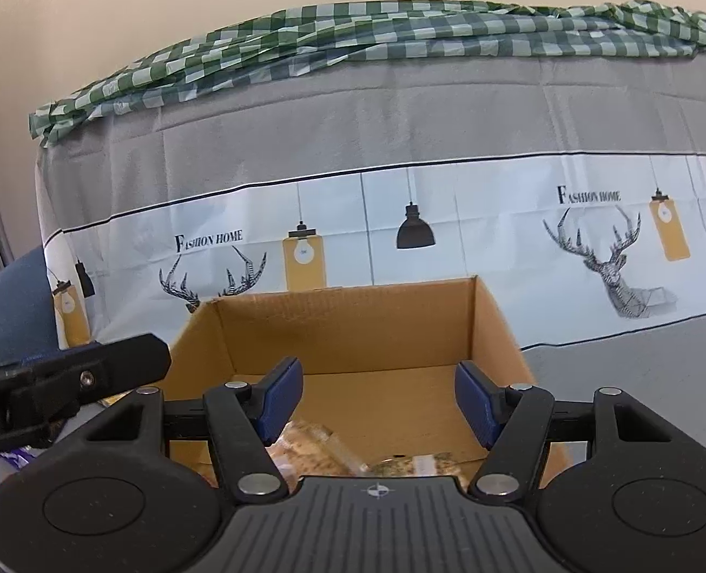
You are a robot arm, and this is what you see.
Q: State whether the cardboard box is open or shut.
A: The cardboard box is open.
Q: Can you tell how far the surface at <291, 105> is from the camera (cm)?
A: around 57.2 centimeters
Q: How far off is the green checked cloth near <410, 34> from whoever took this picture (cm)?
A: around 53.5 centimeters
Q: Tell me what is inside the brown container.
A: Clear plastic packages with brownish contents are in the brown container.
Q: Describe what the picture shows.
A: A black gripper with blue pads on its fingers faces an open cardboard box holding clear packages, with a grey and white cloth printed with deer and lamps behind it and a green checked cloth along the top.
